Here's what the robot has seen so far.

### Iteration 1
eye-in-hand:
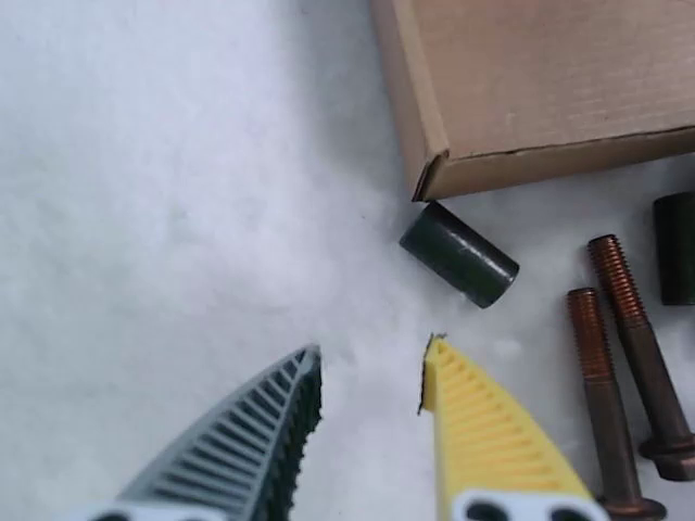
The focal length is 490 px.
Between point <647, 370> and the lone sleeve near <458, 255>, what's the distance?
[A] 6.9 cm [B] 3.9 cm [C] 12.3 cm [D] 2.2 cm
A

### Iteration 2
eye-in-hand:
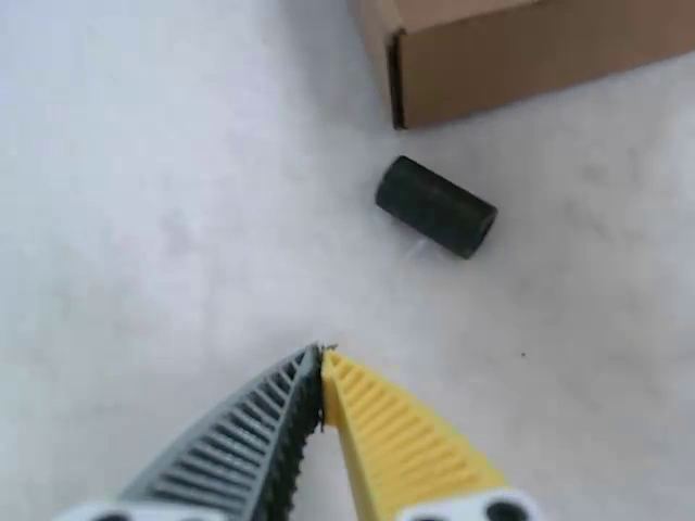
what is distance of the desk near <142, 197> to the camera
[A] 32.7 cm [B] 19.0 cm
B
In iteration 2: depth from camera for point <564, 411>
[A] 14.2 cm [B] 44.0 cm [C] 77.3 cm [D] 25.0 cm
A

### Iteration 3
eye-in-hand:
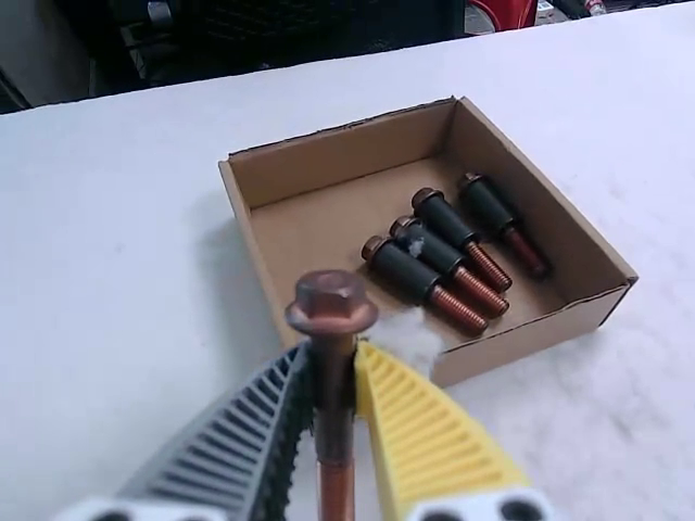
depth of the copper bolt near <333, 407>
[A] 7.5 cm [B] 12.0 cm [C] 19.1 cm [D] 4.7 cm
B
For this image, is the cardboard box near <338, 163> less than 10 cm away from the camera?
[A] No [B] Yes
A
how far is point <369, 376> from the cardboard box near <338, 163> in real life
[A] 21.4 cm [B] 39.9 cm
A
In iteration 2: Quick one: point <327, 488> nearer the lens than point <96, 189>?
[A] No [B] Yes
B
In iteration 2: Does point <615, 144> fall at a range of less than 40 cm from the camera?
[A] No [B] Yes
B
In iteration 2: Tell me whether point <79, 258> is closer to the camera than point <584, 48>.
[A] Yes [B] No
B
